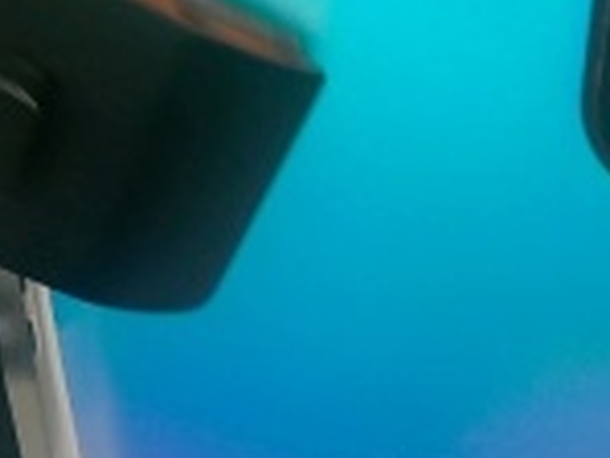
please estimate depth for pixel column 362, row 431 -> Approx. 7.8 centimetres
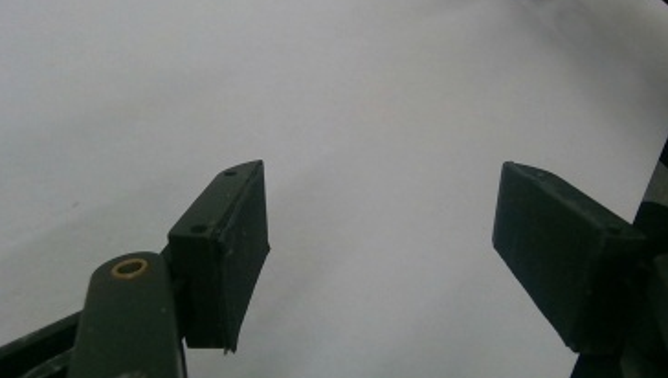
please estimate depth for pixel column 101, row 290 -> Approx. 6.5 centimetres
